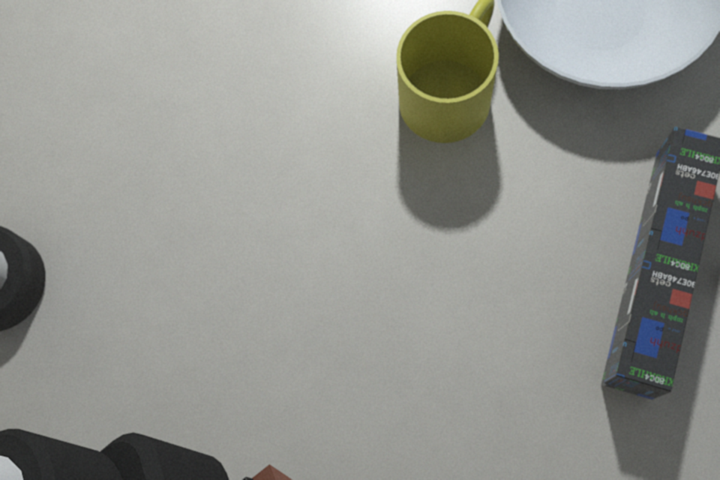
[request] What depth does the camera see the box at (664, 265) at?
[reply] 62.2 cm
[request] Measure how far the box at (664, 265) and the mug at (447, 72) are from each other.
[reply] 23.5 cm
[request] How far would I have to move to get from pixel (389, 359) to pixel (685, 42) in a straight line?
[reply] 34.2 cm
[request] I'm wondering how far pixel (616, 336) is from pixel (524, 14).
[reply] 27.2 cm
